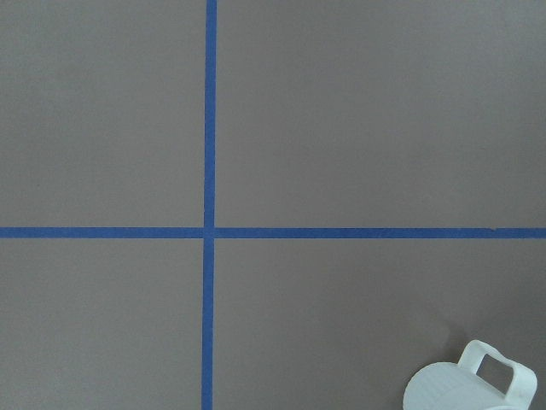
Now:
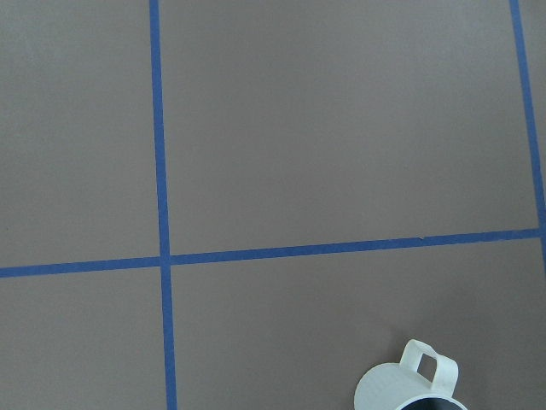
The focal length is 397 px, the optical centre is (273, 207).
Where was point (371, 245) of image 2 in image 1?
[437, 233]
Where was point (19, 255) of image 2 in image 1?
[50, 215]
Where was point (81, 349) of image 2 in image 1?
[113, 321]
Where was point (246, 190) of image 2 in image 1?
[303, 162]
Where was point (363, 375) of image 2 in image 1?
[416, 373]
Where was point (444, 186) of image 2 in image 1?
[525, 173]
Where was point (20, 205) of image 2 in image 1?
[53, 160]
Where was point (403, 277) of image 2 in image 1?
[468, 270]
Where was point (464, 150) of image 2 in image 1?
out of view
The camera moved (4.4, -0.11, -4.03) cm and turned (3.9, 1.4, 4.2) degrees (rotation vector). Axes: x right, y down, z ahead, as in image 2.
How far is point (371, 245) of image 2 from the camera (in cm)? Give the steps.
Same point in image 1: (437, 233)
Lens distortion: small
Corrected for the turn = (437, 233) rotated by (-3.9, -1.4, -4.2) degrees = (429, 248)
Disparity in x = 429 - 371 = 58 px
Pixels from centre = 429 - 273 = 156 px
Depth = (focal length × move right - pixels from centre × move ahead) / disparity = (397 × 4.4 - 156 × (-4.03)) / 58 = (1746.8 - (-628.68)) / 58 = 2375.48 / 58 = 41.0 cm
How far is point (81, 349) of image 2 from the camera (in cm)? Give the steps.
Same point in image 1: (113, 321)
Lens distortion: small
Corrected for the turn = (113, 321) rotated by (-3.9, -1.4, -4.2) degrees = (108, 364)
Disparity in x = 108 - 81 = 27 px
Pixels from centre = 108 - 273 = -165 px
Depth = (focal length × move right - pixels from centre × move ahead) / disparity = (397 × 4.4 - (-165) × (-4.03)) / 27 = (1746.8 - 664.95) / 27 = 1081.85 / 27 = 40.1 cm
